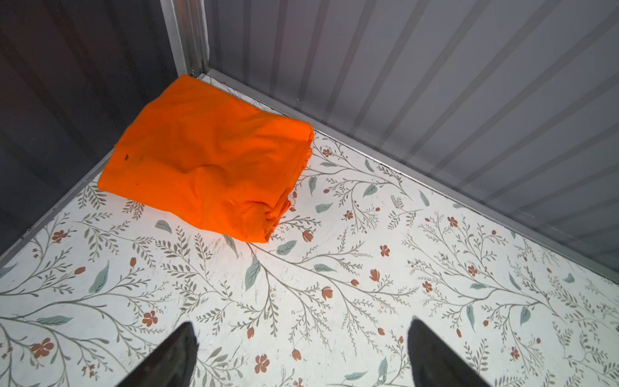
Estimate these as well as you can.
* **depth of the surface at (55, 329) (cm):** 22.6
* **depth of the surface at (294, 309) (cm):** 29.1
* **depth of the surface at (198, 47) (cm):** 42.7
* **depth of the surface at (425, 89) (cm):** 36.3
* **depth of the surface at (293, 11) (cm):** 34.7
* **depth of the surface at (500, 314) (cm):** 35.9
